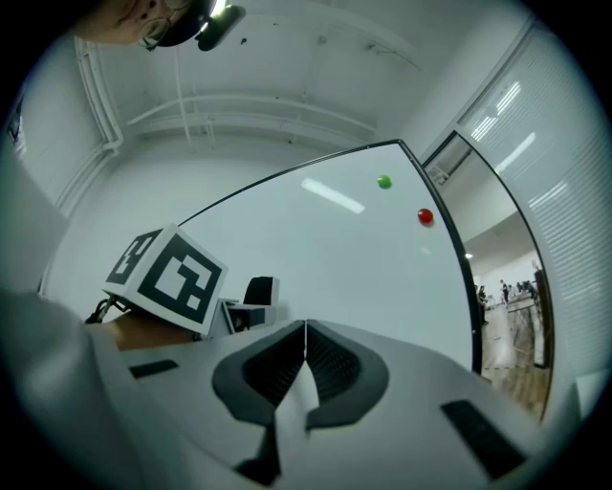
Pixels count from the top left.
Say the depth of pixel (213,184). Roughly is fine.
Around 1.31 m.
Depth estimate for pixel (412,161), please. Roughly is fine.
About 0.28 m from the camera.
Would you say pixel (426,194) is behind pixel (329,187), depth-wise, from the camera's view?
no
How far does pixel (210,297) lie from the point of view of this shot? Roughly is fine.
Roughly 0.09 m from the viewpoint.
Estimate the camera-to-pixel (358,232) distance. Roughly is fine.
Roughly 0.26 m from the viewpoint.
